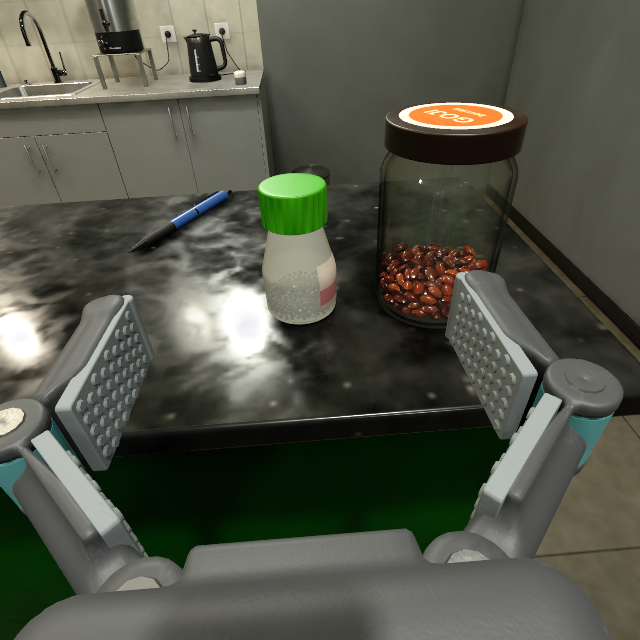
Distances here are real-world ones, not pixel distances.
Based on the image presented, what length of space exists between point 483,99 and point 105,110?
7.703 feet

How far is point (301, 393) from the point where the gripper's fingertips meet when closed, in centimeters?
10.0

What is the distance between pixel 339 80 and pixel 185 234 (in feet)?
9.196

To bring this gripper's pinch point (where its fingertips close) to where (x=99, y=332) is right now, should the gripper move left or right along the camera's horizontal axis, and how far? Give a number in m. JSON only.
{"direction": "left", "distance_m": 0.051}

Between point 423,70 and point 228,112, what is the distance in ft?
4.384

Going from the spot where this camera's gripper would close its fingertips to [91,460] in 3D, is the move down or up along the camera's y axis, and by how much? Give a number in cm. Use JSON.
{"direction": "down", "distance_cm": 3.6}

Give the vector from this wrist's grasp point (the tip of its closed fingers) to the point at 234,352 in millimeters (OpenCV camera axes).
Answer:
(-44, 21, 119)

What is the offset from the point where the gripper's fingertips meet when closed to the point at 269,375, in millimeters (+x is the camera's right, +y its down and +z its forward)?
(-21, 33, 103)

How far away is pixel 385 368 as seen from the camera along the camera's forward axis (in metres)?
0.239

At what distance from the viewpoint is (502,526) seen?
75 millimetres

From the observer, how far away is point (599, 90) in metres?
2.002

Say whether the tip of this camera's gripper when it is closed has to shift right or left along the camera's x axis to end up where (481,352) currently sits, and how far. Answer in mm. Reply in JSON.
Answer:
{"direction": "right", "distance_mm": 51}

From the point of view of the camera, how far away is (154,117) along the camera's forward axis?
7.527ft

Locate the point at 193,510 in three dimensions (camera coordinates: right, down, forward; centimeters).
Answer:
(-10.3, 15.4, 34.7)

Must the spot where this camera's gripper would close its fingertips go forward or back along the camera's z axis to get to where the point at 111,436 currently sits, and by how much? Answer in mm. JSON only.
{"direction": "back", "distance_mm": 28}

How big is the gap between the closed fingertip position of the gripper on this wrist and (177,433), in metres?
0.115

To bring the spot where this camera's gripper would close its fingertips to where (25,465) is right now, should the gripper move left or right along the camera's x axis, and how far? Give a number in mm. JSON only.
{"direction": "left", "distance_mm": 53}

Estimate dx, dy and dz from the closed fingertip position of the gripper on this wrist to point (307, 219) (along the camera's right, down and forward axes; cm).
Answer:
(0.0, -5.3, 9.8)

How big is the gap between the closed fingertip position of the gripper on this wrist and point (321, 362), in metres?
0.113

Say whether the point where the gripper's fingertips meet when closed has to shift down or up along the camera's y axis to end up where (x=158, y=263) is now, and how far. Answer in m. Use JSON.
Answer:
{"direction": "up", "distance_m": 0.043}
